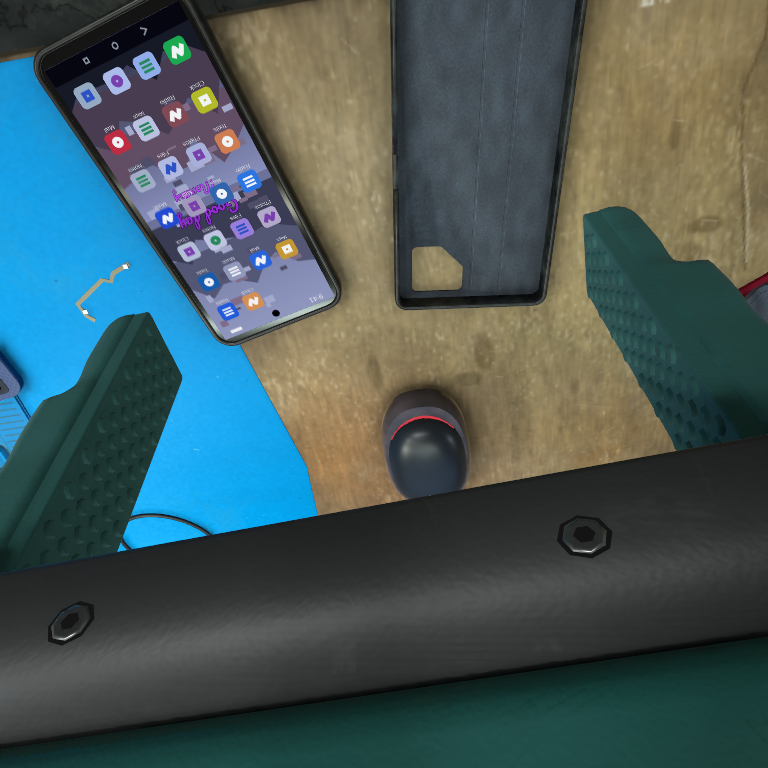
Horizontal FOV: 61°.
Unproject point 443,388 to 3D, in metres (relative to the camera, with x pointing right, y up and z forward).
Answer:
(0.038, -0.003, 0.421)

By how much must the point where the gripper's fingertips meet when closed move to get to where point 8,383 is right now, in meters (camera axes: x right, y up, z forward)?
(-0.225, -0.019, 0.246)

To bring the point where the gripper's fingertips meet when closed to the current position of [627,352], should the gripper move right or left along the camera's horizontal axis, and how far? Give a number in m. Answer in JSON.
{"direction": "right", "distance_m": 0.050}

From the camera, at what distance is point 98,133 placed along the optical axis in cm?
31.1

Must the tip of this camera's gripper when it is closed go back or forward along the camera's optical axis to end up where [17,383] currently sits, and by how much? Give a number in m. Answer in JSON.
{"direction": "forward", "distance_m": 0.246}

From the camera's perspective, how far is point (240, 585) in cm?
6.4

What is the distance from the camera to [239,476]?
460 mm

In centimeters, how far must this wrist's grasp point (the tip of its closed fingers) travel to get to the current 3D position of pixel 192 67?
20.8

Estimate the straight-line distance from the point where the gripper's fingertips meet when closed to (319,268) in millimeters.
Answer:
213

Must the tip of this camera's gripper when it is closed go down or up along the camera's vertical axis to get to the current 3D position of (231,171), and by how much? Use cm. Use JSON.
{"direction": "up", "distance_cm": 8.6}

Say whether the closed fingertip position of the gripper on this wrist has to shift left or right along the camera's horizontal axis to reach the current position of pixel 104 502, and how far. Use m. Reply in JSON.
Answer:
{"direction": "left", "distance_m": 0.047}

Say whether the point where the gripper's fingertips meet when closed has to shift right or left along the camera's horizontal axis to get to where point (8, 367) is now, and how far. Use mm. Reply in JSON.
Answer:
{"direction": "left", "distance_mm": 222}

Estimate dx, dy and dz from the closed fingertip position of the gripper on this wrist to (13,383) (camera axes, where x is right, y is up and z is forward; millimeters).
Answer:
(-222, -19, 246)

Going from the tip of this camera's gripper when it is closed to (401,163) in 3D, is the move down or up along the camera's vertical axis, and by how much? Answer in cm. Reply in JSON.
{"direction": "up", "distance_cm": 9.3}

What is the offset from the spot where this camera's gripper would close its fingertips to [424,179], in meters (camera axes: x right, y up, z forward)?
(0.025, 0.087, 0.187)

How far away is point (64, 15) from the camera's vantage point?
950mm

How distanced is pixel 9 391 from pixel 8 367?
1.7 centimetres

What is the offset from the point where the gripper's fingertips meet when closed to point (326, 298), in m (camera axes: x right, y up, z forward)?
(-0.029, 0.029, 0.217)
